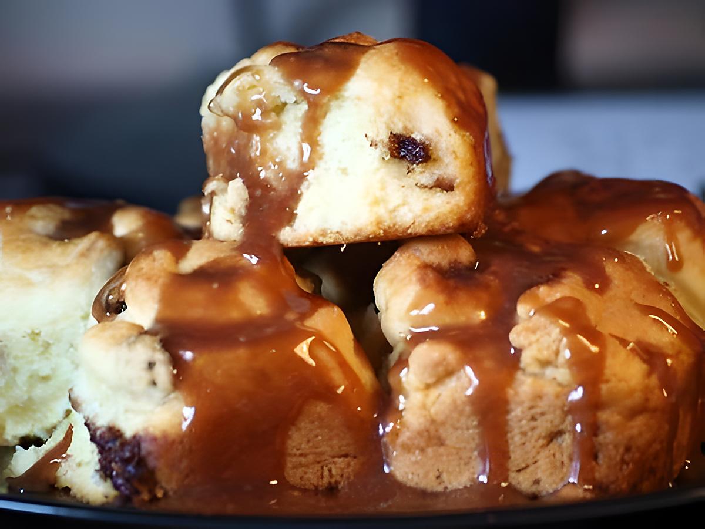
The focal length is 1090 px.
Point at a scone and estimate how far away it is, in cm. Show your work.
Position in the image: (222, 381)
Edges: (84, 337), (376, 432)
Apparent size = √((376 − 84)² + (432 − 337)²) = 307 px
Physical size ≈ 6.1 cm
Depth = focal length × physical size ÷ apparent size = 1090 × 6.1 ÷ 307 = 21.7 cm
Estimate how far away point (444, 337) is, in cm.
21.7
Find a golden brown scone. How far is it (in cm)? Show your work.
Position in the image: (535, 369)
Edges: (385, 334), (695, 402)
Apparent size = √((695 − 385)² + (402 − 334)²) = 317 px
Physical size ≈ 6.3 cm
Depth = focal length × physical size ÷ apparent size = 1090 × 6.3 ÷ 317 = 21.7 cm
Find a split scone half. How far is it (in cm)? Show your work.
Position in the image: (346, 143)
Edges: (203, 143), (486, 143)
Apparent size = 486 − 203 = 283 px
Physical size ≈ 6.0 cm
Depth = focal length × physical size ÷ apparent size = 1090 × 6.0 ÷ 283 = 23.1 cm
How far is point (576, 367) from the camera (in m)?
0.21
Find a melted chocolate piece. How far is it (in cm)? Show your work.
Position in the image: (123, 464)
Edges: (87, 422), (150, 498)
Apparent size = √((150 − 87)² + (498 − 422)²) = 99 px
Physical size ≈ 1.9 cm
Depth = focal length × physical size ÷ apparent size = 1090 × 1.9 ÷ 99 = 20.9 cm
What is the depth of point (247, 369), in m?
0.21
